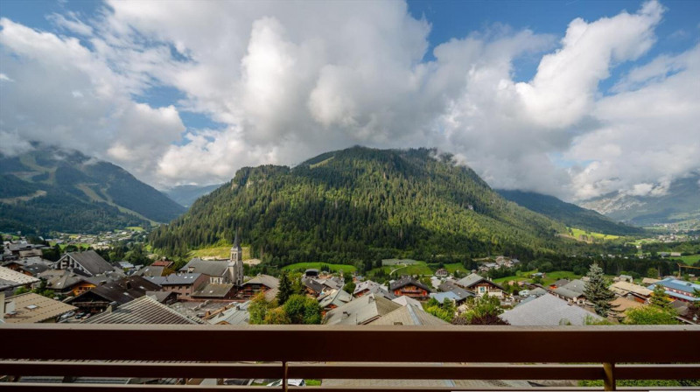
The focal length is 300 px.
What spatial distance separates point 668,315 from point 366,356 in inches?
1017

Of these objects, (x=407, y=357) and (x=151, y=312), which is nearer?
(x=407, y=357)

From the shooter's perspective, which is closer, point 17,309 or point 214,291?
point 17,309

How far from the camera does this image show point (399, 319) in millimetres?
12984

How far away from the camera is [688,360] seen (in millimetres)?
1298

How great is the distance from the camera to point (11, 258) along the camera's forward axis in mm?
46875

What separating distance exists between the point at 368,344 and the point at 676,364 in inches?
55.2

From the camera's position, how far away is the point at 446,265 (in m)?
78.7

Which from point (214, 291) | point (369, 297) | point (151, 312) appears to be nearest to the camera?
point (151, 312)

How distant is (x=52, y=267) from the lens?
142 ft

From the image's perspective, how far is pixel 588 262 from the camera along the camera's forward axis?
71375 mm

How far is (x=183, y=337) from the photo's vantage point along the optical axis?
119cm

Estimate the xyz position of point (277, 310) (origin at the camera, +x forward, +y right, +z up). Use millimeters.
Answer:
(20172, -4800, -7592)

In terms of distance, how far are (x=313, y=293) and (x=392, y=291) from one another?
444 inches

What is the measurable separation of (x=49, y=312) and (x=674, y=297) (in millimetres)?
57413

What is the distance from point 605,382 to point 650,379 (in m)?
0.32

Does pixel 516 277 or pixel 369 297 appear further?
pixel 516 277

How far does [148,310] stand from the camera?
714 centimetres

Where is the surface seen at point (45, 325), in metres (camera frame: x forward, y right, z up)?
(1.22, -1.23, -0.52)

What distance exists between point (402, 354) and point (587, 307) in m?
41.9

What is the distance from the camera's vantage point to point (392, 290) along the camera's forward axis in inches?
1718

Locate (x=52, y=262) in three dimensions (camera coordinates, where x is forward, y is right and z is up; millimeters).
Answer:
(46344, -45376, -10225)

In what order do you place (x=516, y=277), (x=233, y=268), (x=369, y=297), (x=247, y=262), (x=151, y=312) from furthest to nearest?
1. (x=247, y=262)
2. (x=516, y=277)
3. (x=233, y=268)
4. (x=369, y=297)
5. (x=151, y=312)
